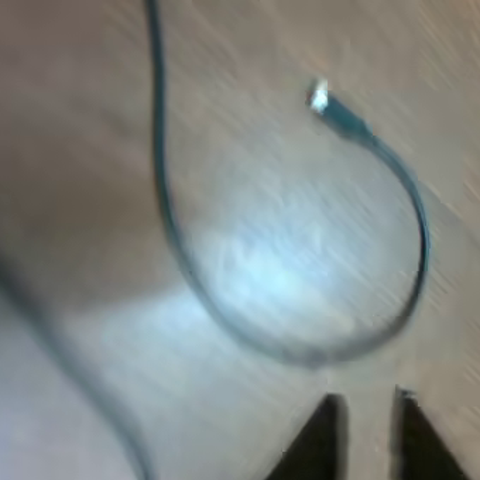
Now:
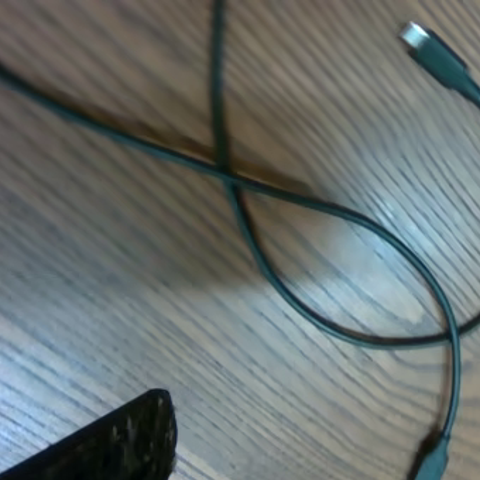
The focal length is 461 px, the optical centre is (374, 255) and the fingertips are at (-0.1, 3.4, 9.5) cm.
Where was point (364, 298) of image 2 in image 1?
[305, 319]
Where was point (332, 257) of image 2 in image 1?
[272, 287]
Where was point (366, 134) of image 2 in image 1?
[290, 185]
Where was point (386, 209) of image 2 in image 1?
[314, 246]
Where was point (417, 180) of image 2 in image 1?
[337, 218]
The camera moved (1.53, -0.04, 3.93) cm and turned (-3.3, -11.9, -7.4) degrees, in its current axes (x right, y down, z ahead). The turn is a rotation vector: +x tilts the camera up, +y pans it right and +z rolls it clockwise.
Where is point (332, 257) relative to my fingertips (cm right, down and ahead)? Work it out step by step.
In image 1: (272, 287)
Lens distortion: small
Without the rotation = (272, 287) rotated by (3.3, 11.9, 7.4) degrees = (368, 253)
Shift in x = 368 − 332 = 36 px
Pixels from centre = 368 − 374 = -6 px
Depth = (focal length × move right − pixels from centre × move ahead) / shift = (461 × 1.53 − (-6) × 3.93) / 36 = (705.33 − (-23.58)) / 36 = 728.91 / 36 = 20.2 cm
Right of the camera = (x − centre x) × depth / focal length = (332 − 374) × 20.2 / 461 = -1.8 cm
Down from the camera = (y − centre y) × depth / focal length = (257 − 255) × 20.2 / 461 = 0.1 cm
Offset = (right, down, depth) − fingertips = (-1.8, 0.1, 20.2) − (-0.1, 3.4, 9.5) = (-1.7, -3.3, 10.7) cm
If I closed now, would that point be between the fingertips? no
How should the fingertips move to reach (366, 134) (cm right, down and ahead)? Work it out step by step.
In image 1: (290, 185)
Lens distortion: small
Without the rotation = (290, 185) rotated by (3.3, 11.9, 7.4) degrees = (397, 155)
Shift in x = 397 − 366 = 31 px
Pixels from centre = 397 − 374 = 23 px
Depth = (focal length × move right − pixels from centre × move ahead) / shift = (461 × 1.53 − 23 × 3.93) / 31 = (705.33 − 90.39) / 31 = 614.94 / 31 = 19.8 cm
Right of the camera = (x − centre x) × depth / focal length = (366 − 374) × 19.8 / 461 = -0.3 cm
Down from the camera = (y − centre y) × depth / focal length = (134 − 255) × 19.8 / 461 = -5.2 cm
Offset = (right, down, depth) − fingertips = (-0.3, -5.2, 19.8) − (-0.1, 3.4, 9.5) = (-0.2, -8.6, 10.3) cm
If I closed now, would that point be between the fingertips? no
